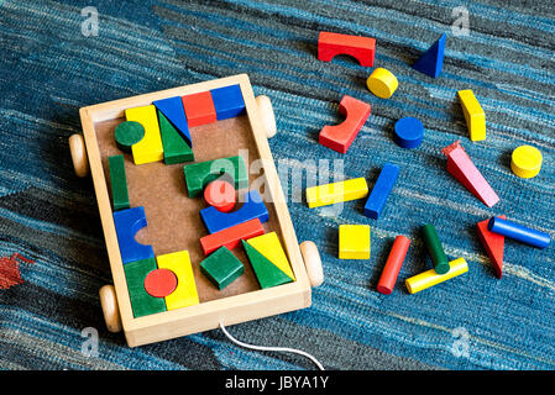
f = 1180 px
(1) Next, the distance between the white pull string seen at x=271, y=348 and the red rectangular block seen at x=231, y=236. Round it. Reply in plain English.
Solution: That's roughly 11 cm.
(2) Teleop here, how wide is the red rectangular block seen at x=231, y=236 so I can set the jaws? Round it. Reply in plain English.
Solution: Best guess: 2 cm.
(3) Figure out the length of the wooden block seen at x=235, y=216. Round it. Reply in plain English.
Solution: My estimate is 6 cm.
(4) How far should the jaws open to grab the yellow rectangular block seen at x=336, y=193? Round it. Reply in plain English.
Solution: I'd estimate 2 cm.
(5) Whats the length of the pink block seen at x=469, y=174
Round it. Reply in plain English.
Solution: About 7 cm.
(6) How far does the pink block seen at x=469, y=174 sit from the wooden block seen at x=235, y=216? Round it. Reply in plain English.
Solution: Roughly 24 cm.
